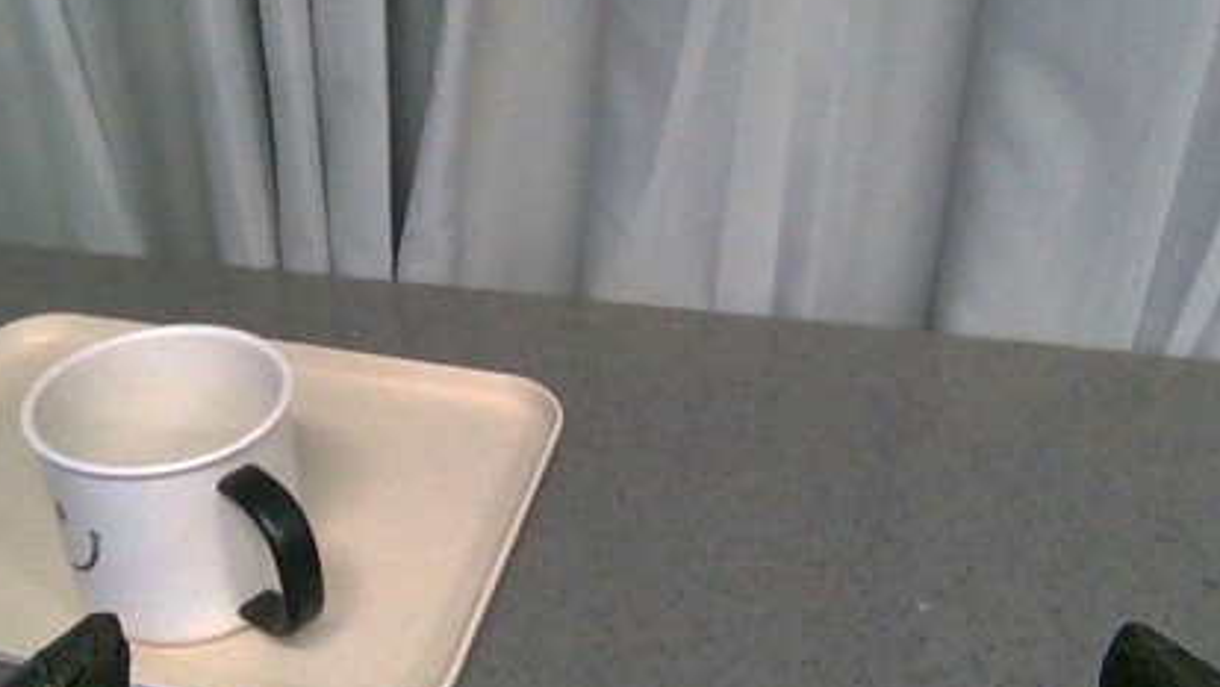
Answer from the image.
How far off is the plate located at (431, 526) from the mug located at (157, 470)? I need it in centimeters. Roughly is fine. I'd say 14 centimeters.
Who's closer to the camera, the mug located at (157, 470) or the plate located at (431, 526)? The closer one is the mug.
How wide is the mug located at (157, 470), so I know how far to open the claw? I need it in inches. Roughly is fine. Probably around 3 inches.
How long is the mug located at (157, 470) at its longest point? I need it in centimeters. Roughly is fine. It's 12 centimeters long.
